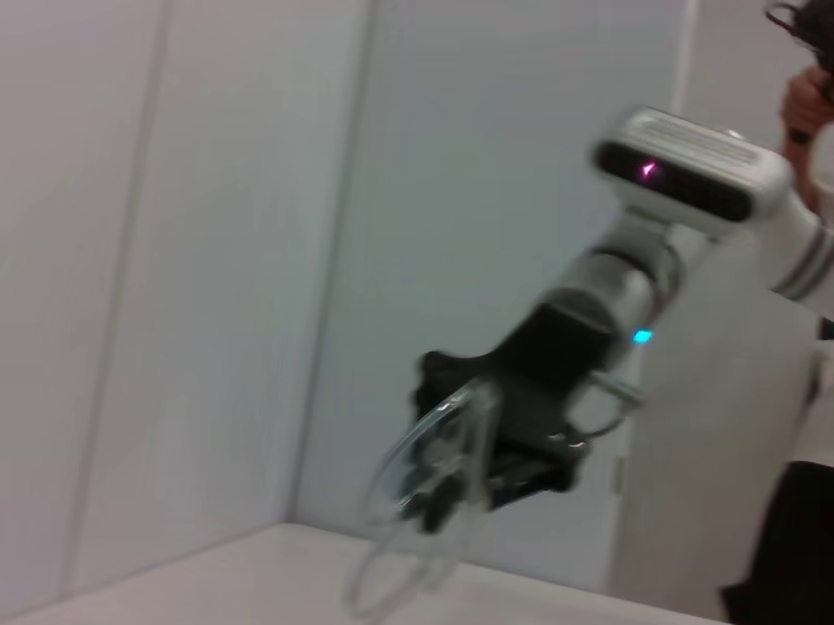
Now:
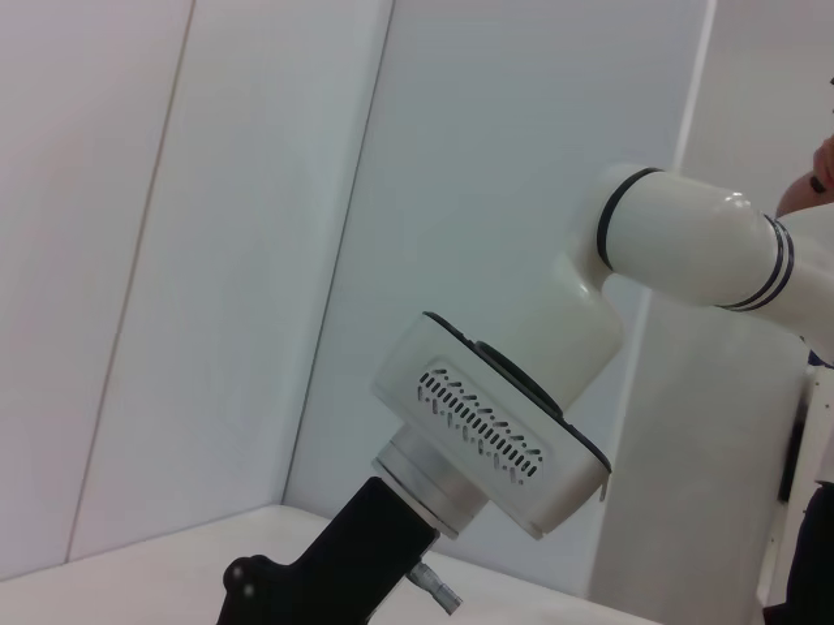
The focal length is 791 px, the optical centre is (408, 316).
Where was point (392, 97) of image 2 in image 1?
[374, 99]
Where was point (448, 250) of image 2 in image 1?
[441, 250]
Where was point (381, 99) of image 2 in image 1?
[362, 103]
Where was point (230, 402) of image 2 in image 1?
[229, 420]
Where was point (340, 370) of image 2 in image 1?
[341, 380]
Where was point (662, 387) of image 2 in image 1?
[671, 376]
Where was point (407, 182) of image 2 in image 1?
[394, 185]
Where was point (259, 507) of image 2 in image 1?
[267, 526]
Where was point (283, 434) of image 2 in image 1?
[287, 449]
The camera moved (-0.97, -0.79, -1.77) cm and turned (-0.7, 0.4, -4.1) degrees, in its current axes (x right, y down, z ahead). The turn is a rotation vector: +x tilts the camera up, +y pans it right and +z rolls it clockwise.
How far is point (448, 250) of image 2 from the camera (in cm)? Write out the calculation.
Same point in image 1: (441, 250)
Lens distortion: small
Without the rotation = (441, 250) rotated by (0.7, -0.4, 4.1) degrees = (440, 243)
Shift in x = 440 − 448 = -8 px, too small to triangulate
Depth by eye ≈ 99.4 cm
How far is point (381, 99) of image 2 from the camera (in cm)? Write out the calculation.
Same point in image 1: (362, 103)
Lens distortion: small
Without the rotation = (362, 103) rotated by (0.7, -0.4, 4.1) degrees = (372, 90)
Shift in x = 372 − 381 = -9 px, too small to triangulate
Depth by eye ≈ 102.7 cm
